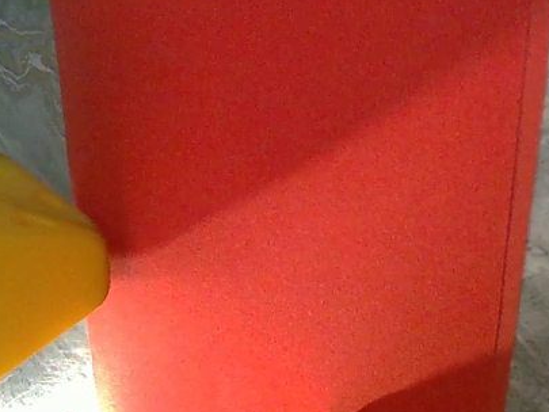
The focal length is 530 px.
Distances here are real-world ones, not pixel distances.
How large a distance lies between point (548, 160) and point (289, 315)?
49 millimetres

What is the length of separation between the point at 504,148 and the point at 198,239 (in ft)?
0.196

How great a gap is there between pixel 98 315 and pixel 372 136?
89 millimetres

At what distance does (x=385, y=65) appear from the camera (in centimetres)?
7.3

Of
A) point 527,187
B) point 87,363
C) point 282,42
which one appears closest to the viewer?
point 527,187

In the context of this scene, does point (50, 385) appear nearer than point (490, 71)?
No

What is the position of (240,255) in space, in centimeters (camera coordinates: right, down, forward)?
(-0.6, 0.9, 9.7)

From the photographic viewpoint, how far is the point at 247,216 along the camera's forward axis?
0.094m

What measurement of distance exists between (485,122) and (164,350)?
0.084 metres

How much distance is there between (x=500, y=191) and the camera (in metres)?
0.065

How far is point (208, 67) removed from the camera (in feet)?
0.311

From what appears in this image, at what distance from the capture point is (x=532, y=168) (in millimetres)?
63

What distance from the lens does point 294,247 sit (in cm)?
8.8

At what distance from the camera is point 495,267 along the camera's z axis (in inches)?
2.65

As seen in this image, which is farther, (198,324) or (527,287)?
(198,324)

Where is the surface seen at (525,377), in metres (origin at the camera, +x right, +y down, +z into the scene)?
(0.034, 0.023, 0.067)

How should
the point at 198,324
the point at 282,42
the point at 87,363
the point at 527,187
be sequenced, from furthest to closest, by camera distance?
1. the point at 87,363
2. the point at 198,324
3. the point at 282,42
4. the point at 527,187

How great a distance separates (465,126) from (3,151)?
5.30 inches

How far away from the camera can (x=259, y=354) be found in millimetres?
98

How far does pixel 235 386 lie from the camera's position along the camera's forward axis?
104mm

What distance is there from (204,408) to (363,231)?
59 mm

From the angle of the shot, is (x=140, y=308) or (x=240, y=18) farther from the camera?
(x=140, y=308)

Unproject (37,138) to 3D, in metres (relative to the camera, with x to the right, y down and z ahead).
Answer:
(-0.060, -0.017, 0.143)
